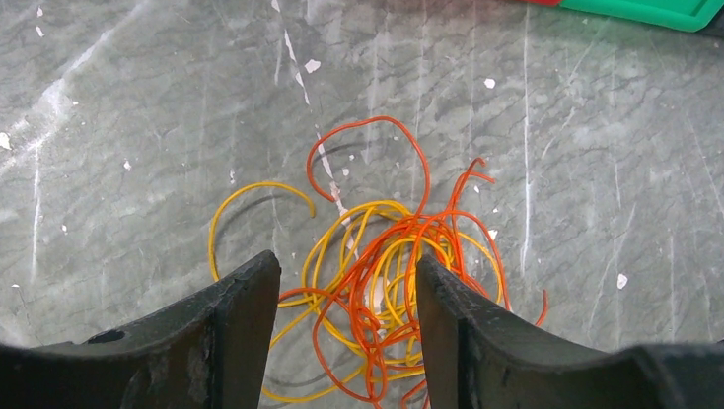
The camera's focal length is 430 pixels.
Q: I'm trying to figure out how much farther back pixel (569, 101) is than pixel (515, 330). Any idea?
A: In this image, pixel (569, 101) is behind pixel (515, 330) by roughly 8.0 inches.
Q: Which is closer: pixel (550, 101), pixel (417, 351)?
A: Of pixel (550, 101) and pixel (417, 351), the lower depth value goes to pixel (417, 351).
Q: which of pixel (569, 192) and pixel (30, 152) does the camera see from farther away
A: In terms of distance to the camera, between pixel (569, 192) and pixel (30, 152) the larger belongs to pixel (569, 192).
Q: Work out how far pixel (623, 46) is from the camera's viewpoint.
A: The distance from the camera to pixel (623, 46) is 12.1 inches.
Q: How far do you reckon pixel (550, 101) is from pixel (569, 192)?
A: The distance from pixel (550, 101) to pixel (569, 192) is 2.4 inches.
